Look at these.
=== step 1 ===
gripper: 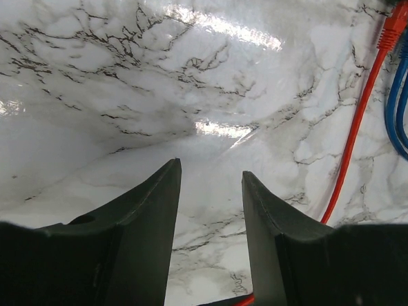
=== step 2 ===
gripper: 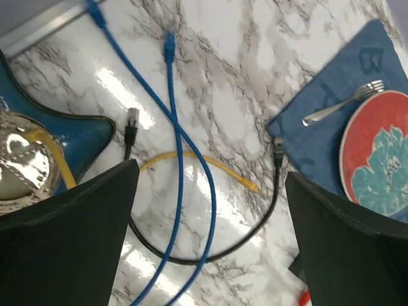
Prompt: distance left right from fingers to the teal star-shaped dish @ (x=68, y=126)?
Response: 5.7 inches to the left

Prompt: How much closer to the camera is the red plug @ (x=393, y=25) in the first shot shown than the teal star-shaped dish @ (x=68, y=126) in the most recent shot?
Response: 2.9 inches

